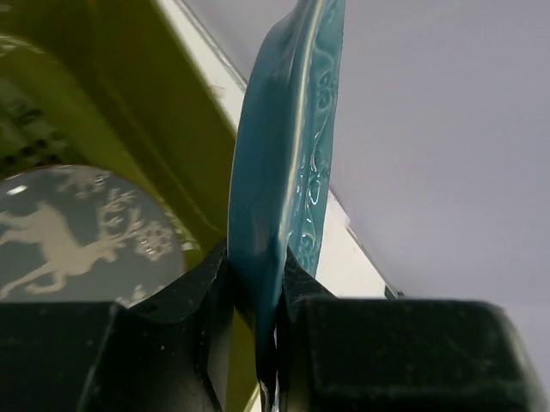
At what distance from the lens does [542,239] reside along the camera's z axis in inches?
27.13

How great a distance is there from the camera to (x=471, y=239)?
0.766 m

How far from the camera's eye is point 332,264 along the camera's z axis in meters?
0.743

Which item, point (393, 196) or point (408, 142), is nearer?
point (408, 142)

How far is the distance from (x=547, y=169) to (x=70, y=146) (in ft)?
2.320

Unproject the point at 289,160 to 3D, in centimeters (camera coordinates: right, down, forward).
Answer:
(0.6, -1.4, 9.9)

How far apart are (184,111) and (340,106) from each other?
368 mm

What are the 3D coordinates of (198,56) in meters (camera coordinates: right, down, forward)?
(-0.108, -0.238, 0.520)

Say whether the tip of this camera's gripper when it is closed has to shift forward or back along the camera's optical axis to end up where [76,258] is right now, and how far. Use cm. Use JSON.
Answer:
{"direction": "forward", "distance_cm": 16.9}

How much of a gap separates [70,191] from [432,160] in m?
0.592

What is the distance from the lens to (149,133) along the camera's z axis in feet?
1.160

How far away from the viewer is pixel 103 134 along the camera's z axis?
36.5cm

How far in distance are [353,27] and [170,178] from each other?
345 mm

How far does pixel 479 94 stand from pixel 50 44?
0.557 meters

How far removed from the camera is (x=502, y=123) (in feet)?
1.728

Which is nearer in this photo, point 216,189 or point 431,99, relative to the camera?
point 216,189

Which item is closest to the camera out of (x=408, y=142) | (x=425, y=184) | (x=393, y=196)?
(x=408, y=142)

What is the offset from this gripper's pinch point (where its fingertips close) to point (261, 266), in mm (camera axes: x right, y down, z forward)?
(3, 1, -47)

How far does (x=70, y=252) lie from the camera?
0.316m

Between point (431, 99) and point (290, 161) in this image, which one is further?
point (431, 99)

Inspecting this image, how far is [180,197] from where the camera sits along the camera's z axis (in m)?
0.396

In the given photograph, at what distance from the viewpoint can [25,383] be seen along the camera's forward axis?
3.0 centimetres

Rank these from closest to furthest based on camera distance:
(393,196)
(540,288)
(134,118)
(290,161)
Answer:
(290,161), (134,118), (393,196), (540,288)

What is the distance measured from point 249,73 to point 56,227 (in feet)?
1.396

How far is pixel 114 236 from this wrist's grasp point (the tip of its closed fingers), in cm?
25.1

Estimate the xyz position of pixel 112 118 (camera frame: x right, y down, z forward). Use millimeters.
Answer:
(-167, -98, 359)

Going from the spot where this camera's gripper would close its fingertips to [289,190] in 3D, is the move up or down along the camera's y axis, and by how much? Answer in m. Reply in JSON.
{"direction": "up", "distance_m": 0.022}
